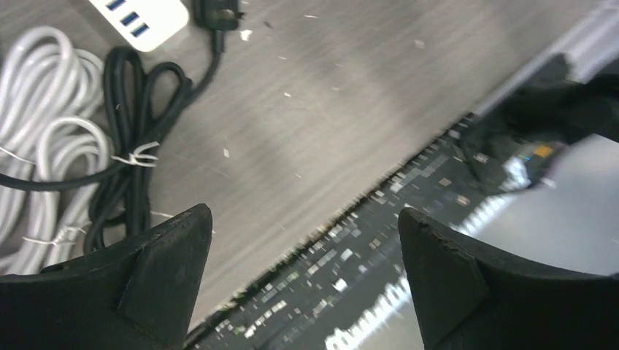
How far should the end effector advance along its axis to be level with the white socket strip? Measure in centimetres. 14.8 cm
Left/right offset of the white socket strip with respect to the end effector? Measure in centimetres. 11.4 cm to the left
